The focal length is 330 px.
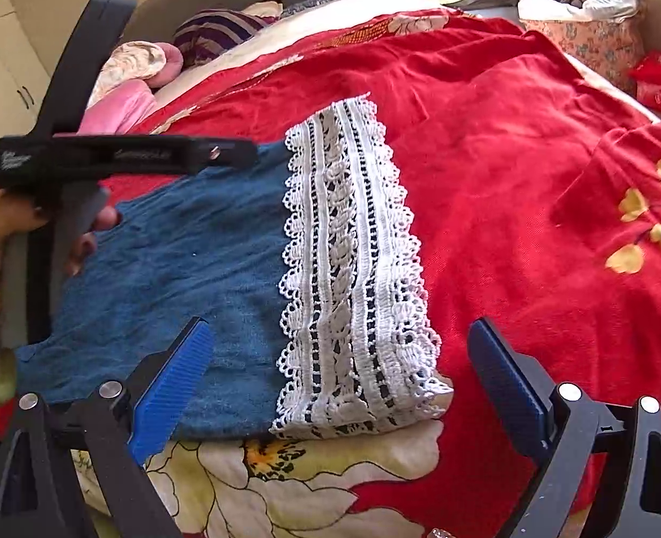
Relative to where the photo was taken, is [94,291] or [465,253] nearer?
[465,253]

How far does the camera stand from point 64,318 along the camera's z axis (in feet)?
0.731

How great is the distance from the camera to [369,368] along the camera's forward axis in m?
0.114

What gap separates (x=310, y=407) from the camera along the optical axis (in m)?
0.113

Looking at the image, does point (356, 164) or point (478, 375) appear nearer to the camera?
point (478, 375)

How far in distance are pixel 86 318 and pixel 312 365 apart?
0.655 feet

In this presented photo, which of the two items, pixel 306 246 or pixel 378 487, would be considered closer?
pixel 378 487

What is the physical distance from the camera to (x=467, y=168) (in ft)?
0.538

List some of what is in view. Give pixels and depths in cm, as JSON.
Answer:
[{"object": "red blanket", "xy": [526, 149], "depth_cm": 15.5}, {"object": "pants", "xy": [188, 267], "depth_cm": 19.4}]

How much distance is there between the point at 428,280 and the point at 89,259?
0.285m

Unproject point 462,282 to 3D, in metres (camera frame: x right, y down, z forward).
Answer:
(0.054, 0.006, 0.129)

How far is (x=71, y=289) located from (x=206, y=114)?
1.039 ft

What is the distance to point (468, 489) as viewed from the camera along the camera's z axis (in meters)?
0.083

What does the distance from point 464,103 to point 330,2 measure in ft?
5.295

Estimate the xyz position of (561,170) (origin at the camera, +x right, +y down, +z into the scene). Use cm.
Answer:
(12.4, -4.9, 13.9)

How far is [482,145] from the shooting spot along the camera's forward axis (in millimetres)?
170

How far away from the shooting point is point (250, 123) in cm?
34.3

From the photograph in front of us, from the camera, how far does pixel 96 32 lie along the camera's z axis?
0.095m
